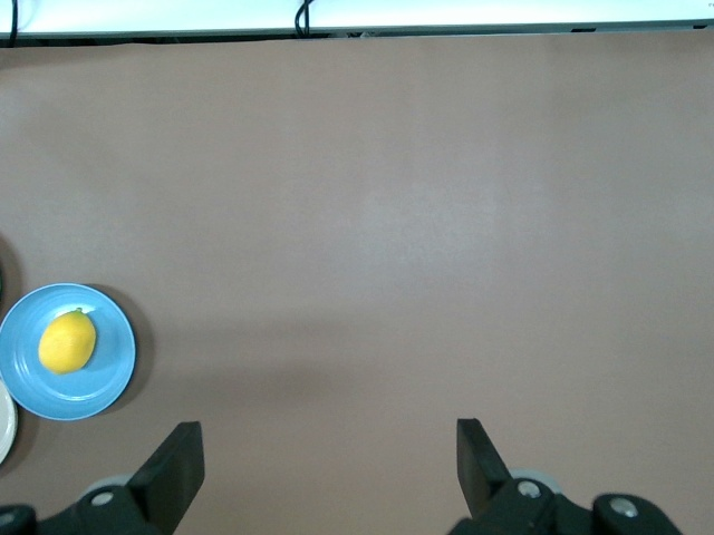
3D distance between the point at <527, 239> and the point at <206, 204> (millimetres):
478
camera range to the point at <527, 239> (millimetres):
640
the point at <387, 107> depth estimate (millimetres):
638
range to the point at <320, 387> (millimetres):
642
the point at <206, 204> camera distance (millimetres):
639
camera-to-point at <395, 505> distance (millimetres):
644
